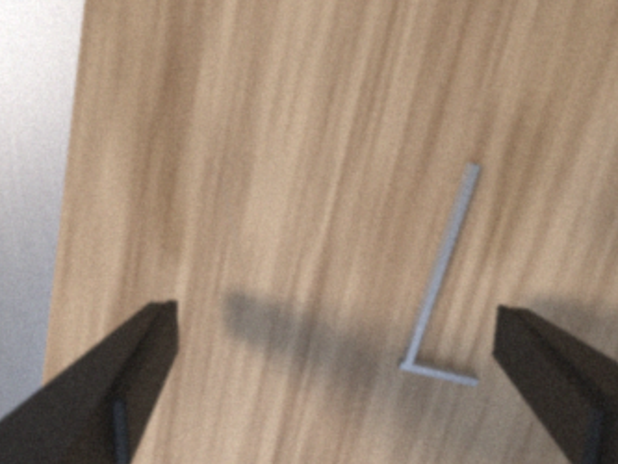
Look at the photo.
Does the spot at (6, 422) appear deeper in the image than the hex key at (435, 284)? no
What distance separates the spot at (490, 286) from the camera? 0.145m
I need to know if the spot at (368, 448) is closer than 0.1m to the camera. no
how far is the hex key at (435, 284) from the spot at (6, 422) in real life 0.097m
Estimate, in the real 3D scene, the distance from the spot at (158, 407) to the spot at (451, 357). 0.076m
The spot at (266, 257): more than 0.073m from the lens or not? yes
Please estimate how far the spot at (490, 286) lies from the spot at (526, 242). 0.013m
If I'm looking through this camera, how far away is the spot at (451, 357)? 0.150m
